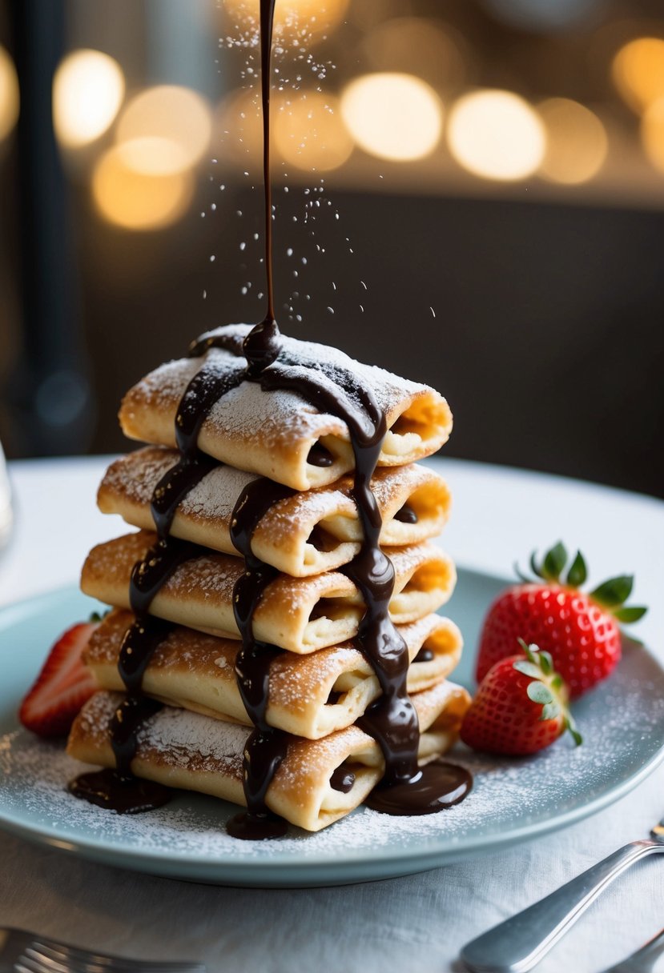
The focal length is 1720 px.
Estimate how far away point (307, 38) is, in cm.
40.8
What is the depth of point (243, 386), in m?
0.411
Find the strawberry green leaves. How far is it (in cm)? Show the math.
Position in the image: (579, 577)
Edges: (531, 554), (645, 611)
Span in the image = √((645 - 531)² + (611 - 554)²) = 127 px
True span ≈ 3.5 cm
Depth = focal length × true span / span in the image = 1720 × 3.5 / 127 = 47.4 cm
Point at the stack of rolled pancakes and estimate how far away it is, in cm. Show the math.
Position in the image: (286, 602)
Edges: (243, 801), (294, 342)
Span in the image = √((294 - 243)² + (801 - 342)²) = 462 px
True span ≈ 10.9 cm
Depth = focal length × true span / span in the image = 1720 × 10.9 / 462 = 40.6 cm
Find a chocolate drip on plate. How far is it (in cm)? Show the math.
Position in the image: (424, 791)
Edges: (370, 806), (471, 778)
Span in the image = √((471 - 370)² + (806 - 778)²) = 105 px
True span ≈ 2.5 cm
Depth = focal length × true span / span in the image = 1720 × 2.5 / 105 = 41.0 cm
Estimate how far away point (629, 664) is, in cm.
45.9
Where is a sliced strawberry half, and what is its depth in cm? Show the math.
Position in the image: (60, 685)
Edges: (39, 734), (86, 622)
Span in the image = √((86 - 39)² + (734 - 622)²) = 121 px
True span ≈ 3.1 cm
Depth = focal length × true span / span in the image = 1720 × 3.1 / 121 = 44.1 cm
